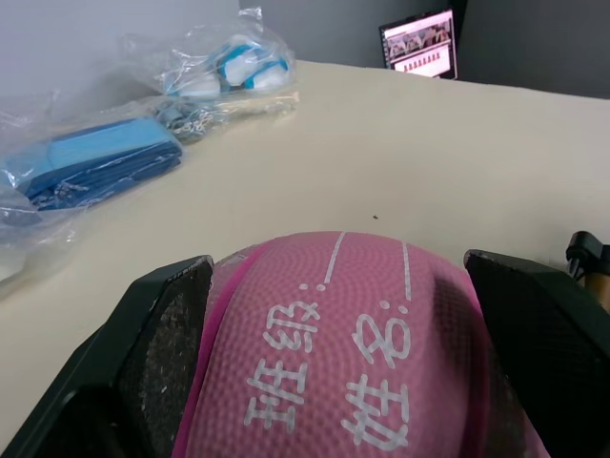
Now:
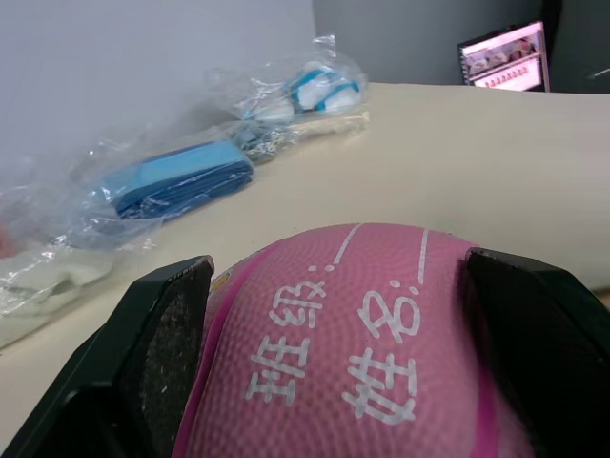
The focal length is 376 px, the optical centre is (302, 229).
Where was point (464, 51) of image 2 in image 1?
[385, 33]
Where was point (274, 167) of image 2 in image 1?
[202, 148]
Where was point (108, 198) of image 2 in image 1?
[13, 184]
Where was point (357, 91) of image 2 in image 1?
[286, 69]
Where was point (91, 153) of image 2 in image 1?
out of view
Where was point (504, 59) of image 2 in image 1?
[420, 44]
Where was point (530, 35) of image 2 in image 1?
[443, 22]
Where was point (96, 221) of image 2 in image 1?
[6, 213]
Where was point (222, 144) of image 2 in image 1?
[146, 122]
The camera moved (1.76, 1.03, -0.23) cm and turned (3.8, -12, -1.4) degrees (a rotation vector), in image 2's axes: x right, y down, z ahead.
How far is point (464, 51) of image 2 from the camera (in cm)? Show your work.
In image 1: (385, 33)
Lens distortion: small
Without the rotation = (385, 33) rotated by (-3.8, 12, 1.4) degrees = (473, 54)
Disparity in x = 473 - 464 = 9 px, too small to triangulate
Depth by eye ≈ 89.1 cm
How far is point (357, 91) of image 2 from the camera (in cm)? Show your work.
In image 1: (286, 69)
Lens distortion: small
Without the rotation = (286, 69) rotated by (-3.8, 12, 1.4) degrees = (368, 96)
Disparity in x = 368 - 357 = 11 px
Pixels from centre = 368 - 302 = 66 px
Depth = (focal length × move right - pixels from centre × move ahead) / disparity = (376 × 1.76 - 66 × (-0.23)) / 11 = (661.76 - (-15.18)) / 11 = 676.94 / 11 = 61.5 cm
